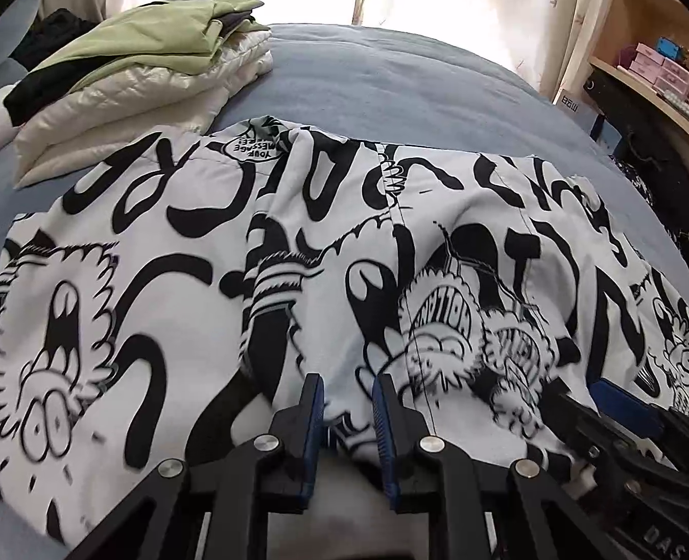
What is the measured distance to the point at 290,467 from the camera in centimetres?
6.6

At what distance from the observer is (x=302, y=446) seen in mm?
72

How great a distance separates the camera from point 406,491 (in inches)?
2.34

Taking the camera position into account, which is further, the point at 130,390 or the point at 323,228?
the point at 323,228

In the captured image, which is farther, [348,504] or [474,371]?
[474,371]

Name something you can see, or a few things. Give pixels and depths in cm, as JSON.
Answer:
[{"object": "blue bed", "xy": [396, 81], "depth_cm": 43.2}, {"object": "graffiti-print jacket", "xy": [181, 245], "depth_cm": 16.8}]

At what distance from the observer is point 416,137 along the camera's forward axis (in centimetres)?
30.2

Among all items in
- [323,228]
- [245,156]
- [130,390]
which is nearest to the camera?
[130,390]

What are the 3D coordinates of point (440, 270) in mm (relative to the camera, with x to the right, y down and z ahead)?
(46, -5, 148)

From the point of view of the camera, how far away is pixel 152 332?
134mm

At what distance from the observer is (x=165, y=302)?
5.70 inches

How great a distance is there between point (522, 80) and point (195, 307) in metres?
1.10

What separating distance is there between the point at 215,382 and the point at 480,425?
0.12 meters

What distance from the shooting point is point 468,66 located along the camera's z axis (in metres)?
0.65

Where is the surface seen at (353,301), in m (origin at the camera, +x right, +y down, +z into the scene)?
(0.004, 0.009, 0.129)

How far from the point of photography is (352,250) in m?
0.14

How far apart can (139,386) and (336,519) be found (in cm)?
10.4

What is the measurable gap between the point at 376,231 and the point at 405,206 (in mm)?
27
